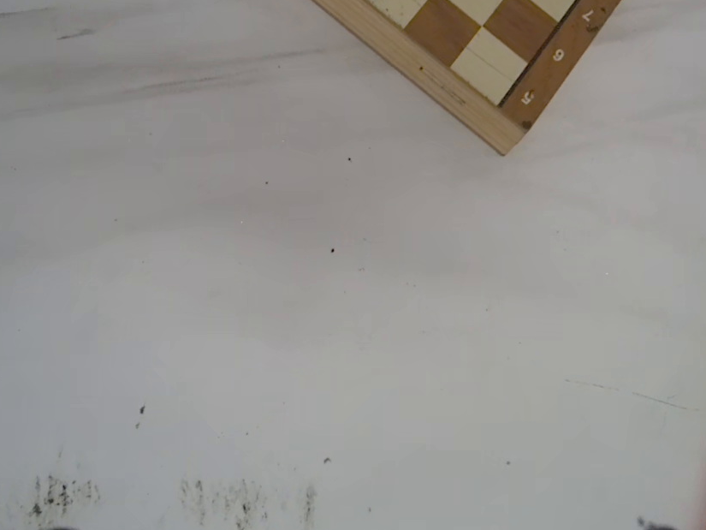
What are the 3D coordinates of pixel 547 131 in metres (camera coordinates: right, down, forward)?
(0.094, -0.061, 0.274)

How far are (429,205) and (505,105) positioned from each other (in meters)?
0.052

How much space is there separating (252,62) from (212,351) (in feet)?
0.406

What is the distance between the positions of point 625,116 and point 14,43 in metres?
0.287

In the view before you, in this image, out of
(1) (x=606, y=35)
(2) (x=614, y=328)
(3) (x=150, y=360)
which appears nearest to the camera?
(3) (x=150, y=360)

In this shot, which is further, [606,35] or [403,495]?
[606,35]

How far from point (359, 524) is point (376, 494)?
0.040 ft

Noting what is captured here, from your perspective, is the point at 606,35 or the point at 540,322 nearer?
the point at 540,322

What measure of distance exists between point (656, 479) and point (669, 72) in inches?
7.27

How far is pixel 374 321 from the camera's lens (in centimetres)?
24.9

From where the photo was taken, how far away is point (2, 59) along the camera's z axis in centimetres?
25.3

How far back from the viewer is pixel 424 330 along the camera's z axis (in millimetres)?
250

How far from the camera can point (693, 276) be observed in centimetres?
26.8

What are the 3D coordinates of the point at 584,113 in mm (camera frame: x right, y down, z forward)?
(114, -70, 278)

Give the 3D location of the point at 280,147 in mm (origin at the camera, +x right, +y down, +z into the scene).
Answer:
(-32, -50, 259)

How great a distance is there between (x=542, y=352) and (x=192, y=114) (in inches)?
7.27

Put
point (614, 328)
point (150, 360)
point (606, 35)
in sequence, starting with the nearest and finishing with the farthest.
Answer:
point (150, 360)
point (614, 328)
point (606, 35)

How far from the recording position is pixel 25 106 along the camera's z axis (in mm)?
251

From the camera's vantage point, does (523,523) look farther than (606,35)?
No

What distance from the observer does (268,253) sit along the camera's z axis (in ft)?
0.820

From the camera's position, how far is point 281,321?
9.65 inches

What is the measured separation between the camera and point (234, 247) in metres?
0.249

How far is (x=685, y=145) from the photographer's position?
0.920 ft
